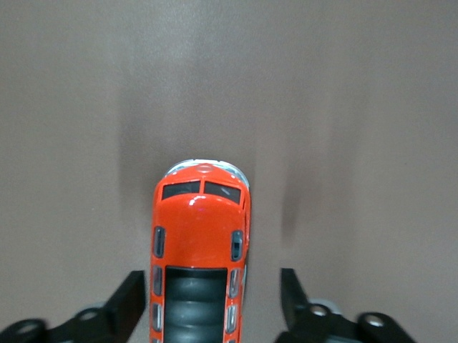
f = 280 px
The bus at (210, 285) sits 44 mm from the gripper's fingertips.
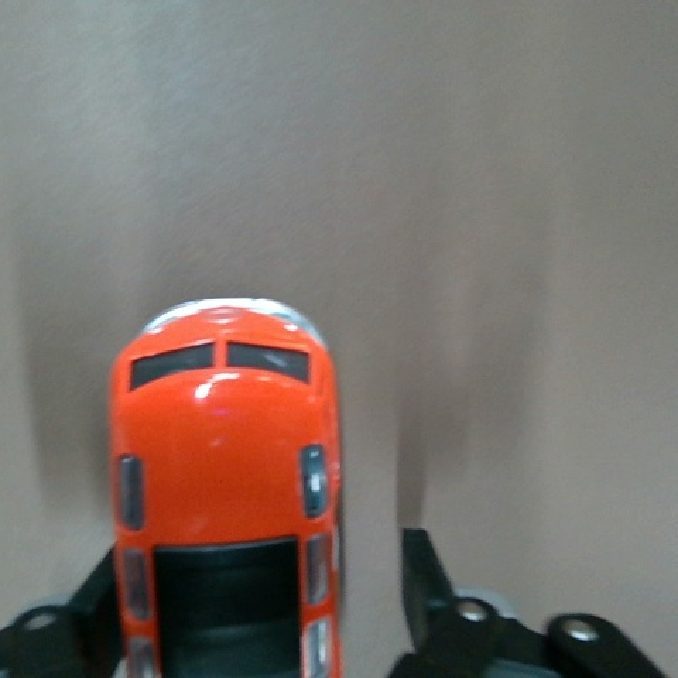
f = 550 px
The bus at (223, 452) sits 70 mm from the gripper's fingertips.
